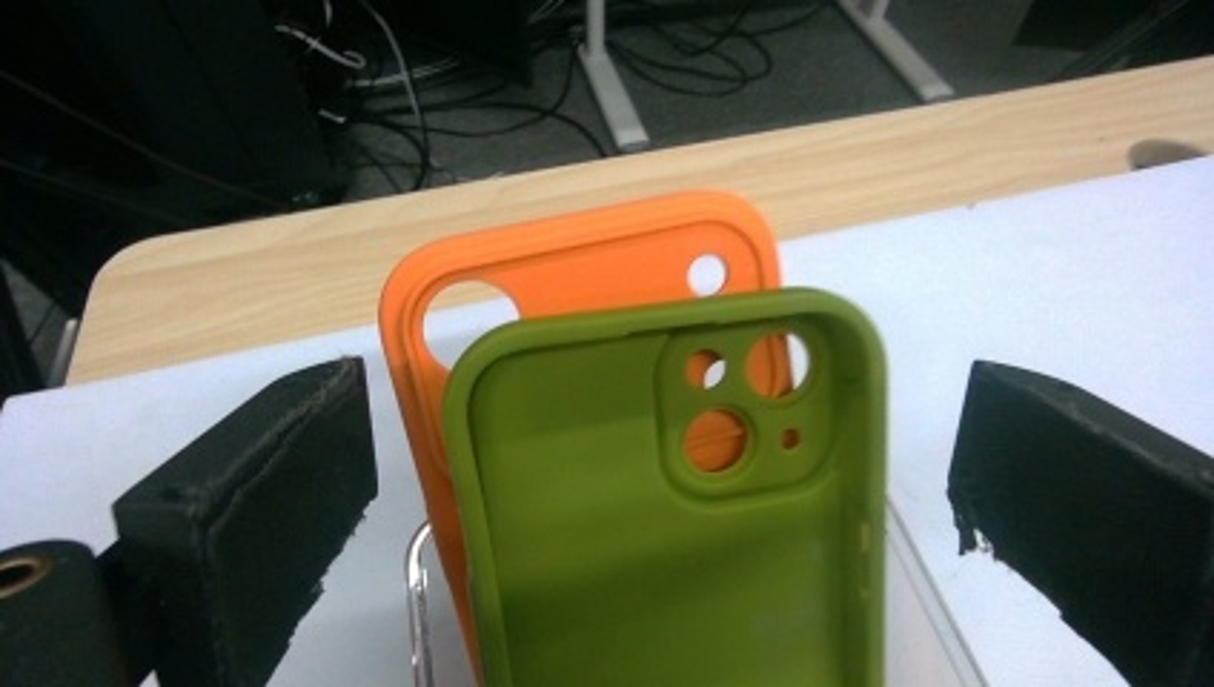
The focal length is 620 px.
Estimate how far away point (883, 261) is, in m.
0.265
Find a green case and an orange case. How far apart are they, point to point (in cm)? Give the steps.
Green case: pixel (677, 559), depth ≈ 11.5 cm
Orange case: pixel (599, 259), depth ≈ 10.8 cm
Gap across the image ≈ 5.7 cm
Depth gap = 11.5 - 10.8 = 0.7 cm
Distance = √(gap across the image² + depth gap²) = √(5.7² + 0.7²) = 5.7 cm
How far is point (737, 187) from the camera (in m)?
0.323
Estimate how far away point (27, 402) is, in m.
0.226
